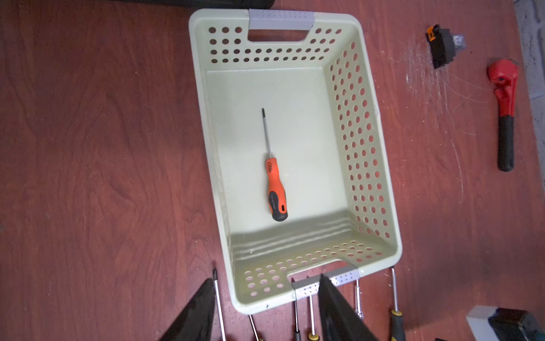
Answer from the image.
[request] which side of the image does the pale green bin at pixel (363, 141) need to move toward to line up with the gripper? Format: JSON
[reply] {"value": "left"}
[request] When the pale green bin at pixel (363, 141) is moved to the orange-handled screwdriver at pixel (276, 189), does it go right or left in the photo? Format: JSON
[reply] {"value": "left"}
